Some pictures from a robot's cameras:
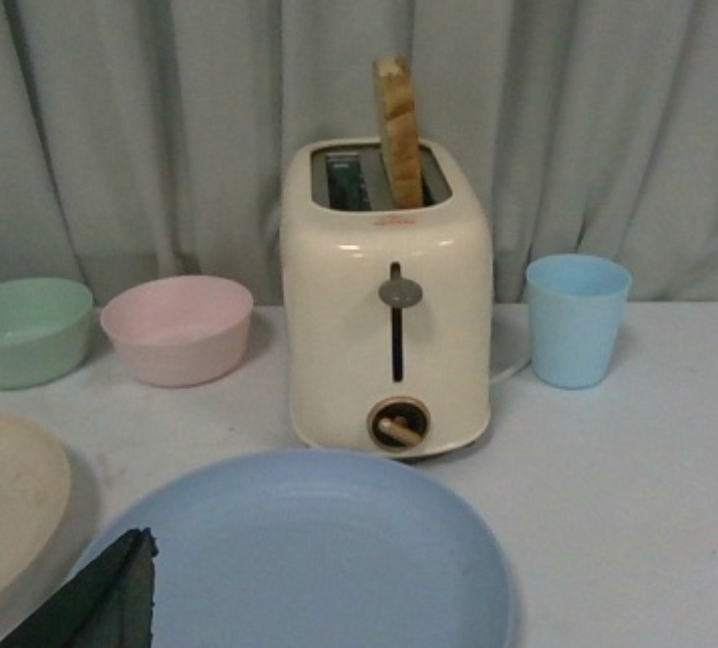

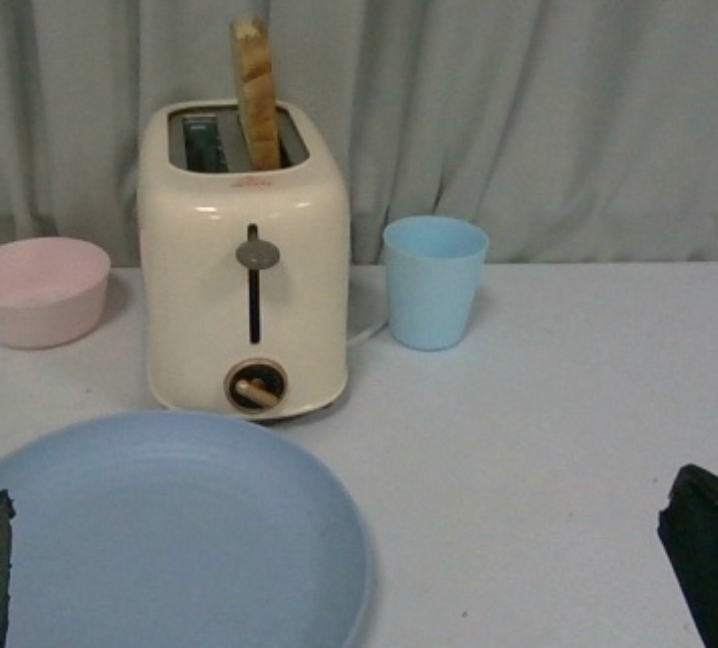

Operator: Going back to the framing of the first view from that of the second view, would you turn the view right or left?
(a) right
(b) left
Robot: b
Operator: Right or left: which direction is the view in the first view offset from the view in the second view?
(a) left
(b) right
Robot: a
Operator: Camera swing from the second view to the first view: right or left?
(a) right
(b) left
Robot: b
